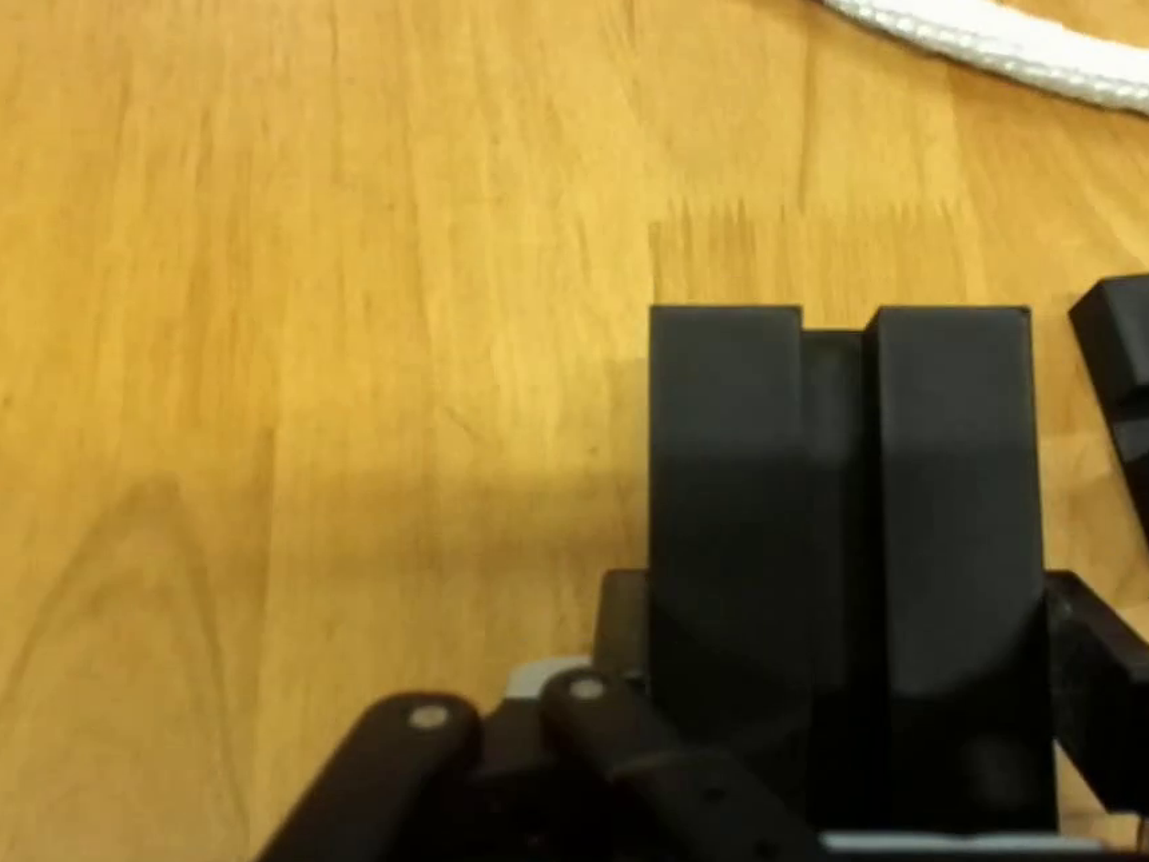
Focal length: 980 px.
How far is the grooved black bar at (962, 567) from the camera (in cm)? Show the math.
Real size ≈ 2.4 cm
Opposite edges: (885, 572), (1041, 563)
Apparent size = √((1041 − 885)² + (572 − 563)²) = 156 px
Depth = focal length × real size ÷ apparent size = 980 × 2.4 ÷ 156 = 15.1 cm
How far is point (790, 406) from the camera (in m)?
0.147
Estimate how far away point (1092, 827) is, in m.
0.185
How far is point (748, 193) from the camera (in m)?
0.225
